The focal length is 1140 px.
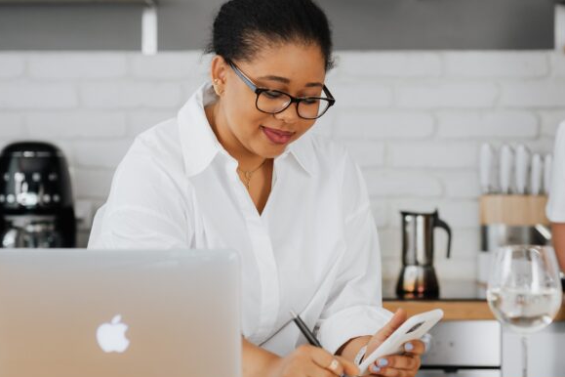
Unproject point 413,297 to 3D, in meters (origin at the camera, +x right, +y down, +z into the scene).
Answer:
(0.34, 0.29, 2.98)

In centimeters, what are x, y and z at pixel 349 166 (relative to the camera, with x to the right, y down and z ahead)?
(13, -4, 214)

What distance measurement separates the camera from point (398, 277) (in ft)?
10.1

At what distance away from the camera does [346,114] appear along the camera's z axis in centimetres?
345

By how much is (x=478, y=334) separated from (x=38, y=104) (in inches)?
60.5

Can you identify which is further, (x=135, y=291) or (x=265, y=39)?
(x=265, y=39)

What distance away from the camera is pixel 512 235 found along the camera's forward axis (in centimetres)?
322

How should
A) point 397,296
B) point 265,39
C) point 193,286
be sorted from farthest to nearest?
point 397,296 → point 265,39 → point 193,286

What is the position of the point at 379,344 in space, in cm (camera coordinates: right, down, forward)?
(14, 23, 167)

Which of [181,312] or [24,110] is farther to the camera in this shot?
[24,110]

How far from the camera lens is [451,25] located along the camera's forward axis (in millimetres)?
3435

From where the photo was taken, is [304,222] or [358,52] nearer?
[304,222]

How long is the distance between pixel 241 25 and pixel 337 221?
1.31 ft

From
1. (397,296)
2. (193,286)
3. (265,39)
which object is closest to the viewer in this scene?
(193,286)

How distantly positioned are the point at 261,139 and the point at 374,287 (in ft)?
1.15

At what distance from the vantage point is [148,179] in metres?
1.91

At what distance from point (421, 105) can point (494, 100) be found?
0.22 m

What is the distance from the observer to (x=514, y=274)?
4.55ft

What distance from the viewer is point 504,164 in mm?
3256

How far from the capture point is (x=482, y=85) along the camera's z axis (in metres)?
3.42

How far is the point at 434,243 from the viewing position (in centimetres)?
338

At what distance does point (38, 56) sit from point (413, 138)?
1.17m

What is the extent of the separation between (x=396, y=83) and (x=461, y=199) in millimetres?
404
